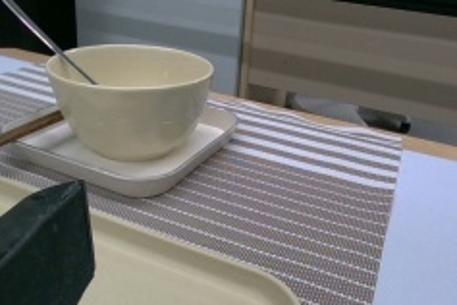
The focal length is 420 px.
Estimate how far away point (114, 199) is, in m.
0.271
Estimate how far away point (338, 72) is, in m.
1.398
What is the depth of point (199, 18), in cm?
147.0
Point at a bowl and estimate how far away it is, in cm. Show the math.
Position in the image: (130, 114)
Endpoints: (58, 102), (205, 102)
Size in pixels = 205 - 58 = 147 px
Physical size ≈ 9.8 cm
Distance = focal length × physical size / size in pixels = 420 × 9.8 / 147 = 28.0 cm
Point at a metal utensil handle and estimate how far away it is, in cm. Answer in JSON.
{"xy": [39, 33], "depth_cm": 30.4}
